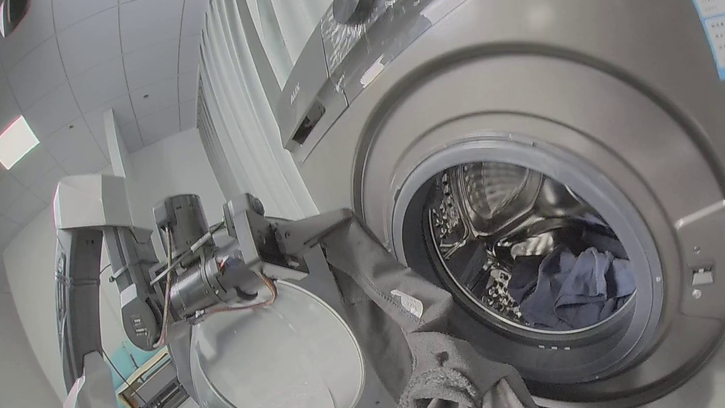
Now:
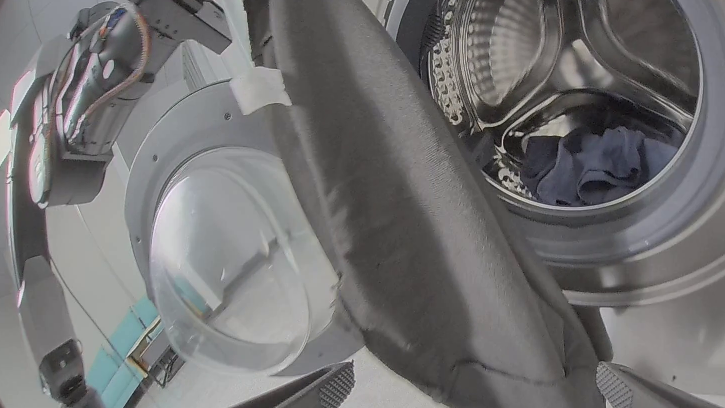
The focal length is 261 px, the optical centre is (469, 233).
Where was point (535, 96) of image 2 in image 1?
[521, 217]
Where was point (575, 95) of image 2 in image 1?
[554, 220]
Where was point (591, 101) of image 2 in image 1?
[568, 224]
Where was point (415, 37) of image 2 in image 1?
[419, 207]
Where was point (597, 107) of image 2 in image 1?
[573, 228]
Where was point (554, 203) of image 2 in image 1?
[533, 325]
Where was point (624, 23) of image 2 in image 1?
hidden
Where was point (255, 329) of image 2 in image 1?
out of view
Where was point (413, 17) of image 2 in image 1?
[418, 197]
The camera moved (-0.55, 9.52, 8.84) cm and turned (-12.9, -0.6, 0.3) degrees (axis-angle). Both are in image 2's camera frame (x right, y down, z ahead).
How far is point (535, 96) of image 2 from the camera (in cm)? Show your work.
Same point in image 1: (521, 217)
Lens distortion: too large to triangulate
Estimated depth ≈ 44.8 cm
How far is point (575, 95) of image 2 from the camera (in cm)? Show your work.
Same point in image 1: (554, 220)
Lens distortion: too large to triangulate
Estimated depth ≈ 40.7 cm
